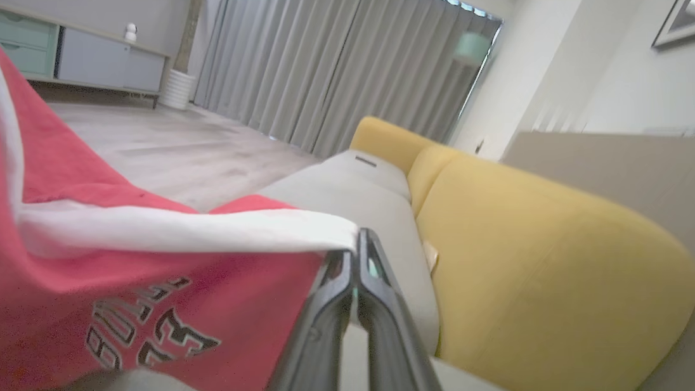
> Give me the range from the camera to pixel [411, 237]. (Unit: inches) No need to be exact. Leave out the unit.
40
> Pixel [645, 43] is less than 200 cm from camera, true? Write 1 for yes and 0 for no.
1
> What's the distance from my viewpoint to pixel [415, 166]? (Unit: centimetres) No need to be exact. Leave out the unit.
240
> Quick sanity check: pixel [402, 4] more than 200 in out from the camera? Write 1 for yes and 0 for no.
0
